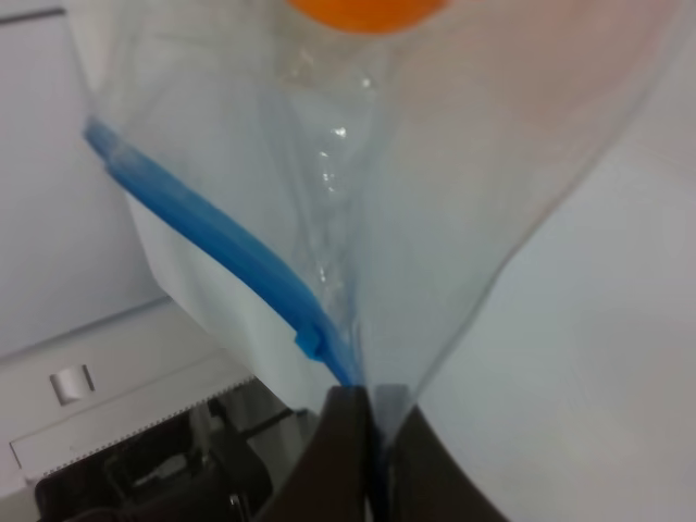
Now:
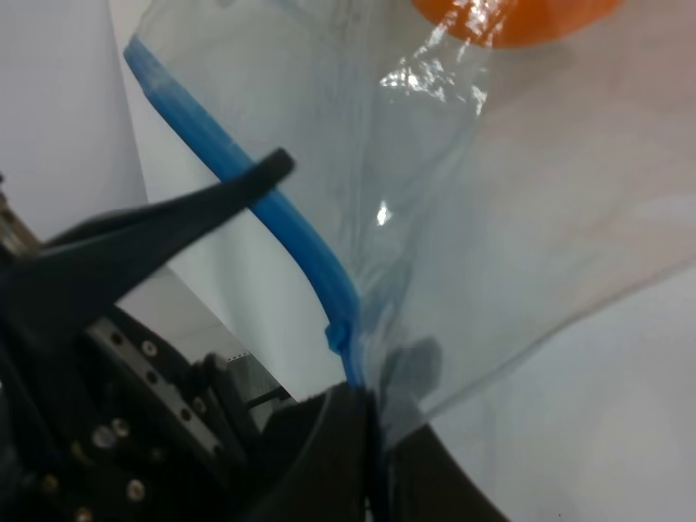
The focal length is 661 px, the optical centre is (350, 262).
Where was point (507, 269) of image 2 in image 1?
[426, 245]
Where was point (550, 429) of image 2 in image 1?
[484, 392]
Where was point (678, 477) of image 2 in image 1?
[590, 422]
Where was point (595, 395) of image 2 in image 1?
[512, 353]
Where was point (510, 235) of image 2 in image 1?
[423, 212]
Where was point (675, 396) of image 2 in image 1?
[574, 343]
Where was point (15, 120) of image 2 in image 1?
[1, 163]
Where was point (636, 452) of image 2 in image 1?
[554, 403]
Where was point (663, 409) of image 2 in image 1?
[567, 357]
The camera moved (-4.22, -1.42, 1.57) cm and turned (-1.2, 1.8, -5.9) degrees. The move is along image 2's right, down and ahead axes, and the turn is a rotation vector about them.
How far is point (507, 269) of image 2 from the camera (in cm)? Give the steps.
In image 1: (426, 245)
Lens distortion: small
Corrected for the turn = (426, 245) rotated by (1.2, -1.8, 5.9) degrees = (407, 238)
Parallax in x = 407 - 507 = -100 px
Pixels from centre = 407 - 350 = 57 px
Depth = (focal length · move right - pixels from centre · move ahead) / parallax = (661 · (-4.22) - 57 · 1.57) / (-100) = (-2789.42 - 89.49) / (-100) = -2878.91 / (-100) = 28.8 cm
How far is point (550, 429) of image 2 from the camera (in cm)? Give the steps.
In image 1: (484, 392)
Lens distortion: small
Corrected for the turn = (484, 392) rotated by (1.2, -1.8, 5.9) degrees = (449, 389)
Parallax in x = 449 - 550 = -101 px
Pixels from centre = 449 - 350 = 99 px
Depth = (focal length · move right - pixels from centre · move ahead) / parallax = (661 · (-4.22) - 99 · 1.57) / (-101) = (-2789.42 - 155.43) / (-101) = -2944.85 / (-101) = 29.2 cm
